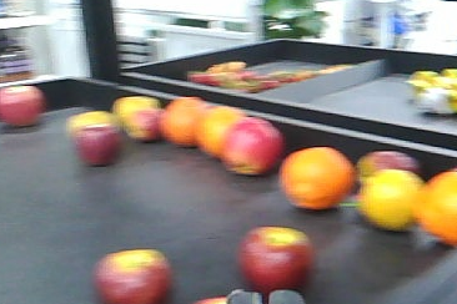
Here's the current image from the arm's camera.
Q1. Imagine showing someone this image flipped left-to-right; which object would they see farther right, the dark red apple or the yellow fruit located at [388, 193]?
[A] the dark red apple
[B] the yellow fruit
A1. [A] the dark red apple

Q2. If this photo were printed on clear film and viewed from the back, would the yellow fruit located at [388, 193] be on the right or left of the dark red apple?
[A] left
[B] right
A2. [A] left

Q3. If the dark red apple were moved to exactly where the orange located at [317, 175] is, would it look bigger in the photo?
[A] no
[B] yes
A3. [A] no

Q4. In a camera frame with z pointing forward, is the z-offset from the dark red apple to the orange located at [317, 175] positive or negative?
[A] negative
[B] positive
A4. [B] positive

